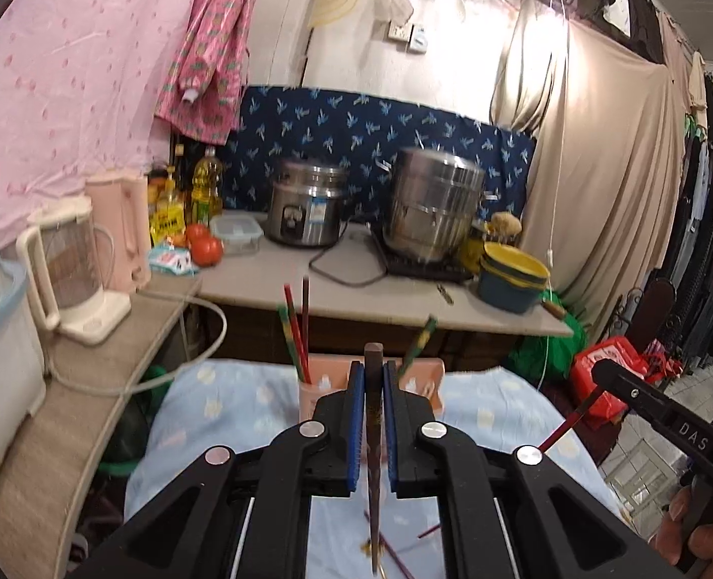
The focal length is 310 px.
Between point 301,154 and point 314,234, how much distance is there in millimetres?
373

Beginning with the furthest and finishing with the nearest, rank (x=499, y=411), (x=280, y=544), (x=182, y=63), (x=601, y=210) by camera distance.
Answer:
(x=601, y=210) > (x=182, y=63) > (x=499, y=411) > (x=280, y=544)

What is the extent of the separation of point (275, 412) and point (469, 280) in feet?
2.517

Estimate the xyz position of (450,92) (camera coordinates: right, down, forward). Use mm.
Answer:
(379, -823, 1056)

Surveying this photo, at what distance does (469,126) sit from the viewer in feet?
3.350

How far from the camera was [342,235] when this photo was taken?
111.6 centimetres

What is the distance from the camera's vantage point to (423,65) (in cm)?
99.6

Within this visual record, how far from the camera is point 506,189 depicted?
1.063m

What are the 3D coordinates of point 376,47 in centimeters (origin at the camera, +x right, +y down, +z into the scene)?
(6.6, -96.4, 95.1)

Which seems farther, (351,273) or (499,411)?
(351,273)

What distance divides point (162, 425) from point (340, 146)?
1025 mm

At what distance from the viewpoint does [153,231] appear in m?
0.717

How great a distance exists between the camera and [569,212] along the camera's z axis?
1006 millimetres

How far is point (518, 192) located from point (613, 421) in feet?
3.313

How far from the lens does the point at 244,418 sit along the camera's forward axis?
41.1 centimetres

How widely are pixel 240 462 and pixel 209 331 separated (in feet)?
2.828

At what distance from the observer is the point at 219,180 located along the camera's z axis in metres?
0.889

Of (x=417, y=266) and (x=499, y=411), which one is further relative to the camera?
(x=417, y=266)

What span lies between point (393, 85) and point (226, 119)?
65.6 centimetres

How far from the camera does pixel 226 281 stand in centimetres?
70.2

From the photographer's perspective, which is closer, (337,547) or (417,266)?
(337,547)

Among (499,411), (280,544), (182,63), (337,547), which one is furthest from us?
(182,63)

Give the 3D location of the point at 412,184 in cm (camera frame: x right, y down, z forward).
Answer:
(15.3, -28.8, 80.6)
